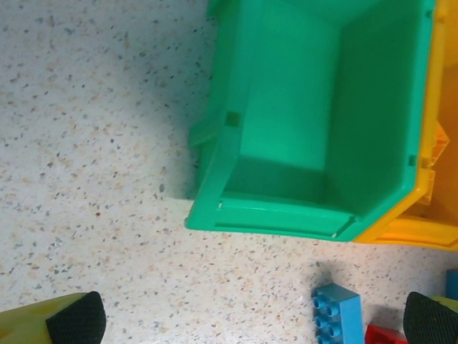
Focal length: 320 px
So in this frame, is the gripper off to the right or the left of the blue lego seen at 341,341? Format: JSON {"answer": "left"}
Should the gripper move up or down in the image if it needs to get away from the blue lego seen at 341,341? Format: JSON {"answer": "up"}
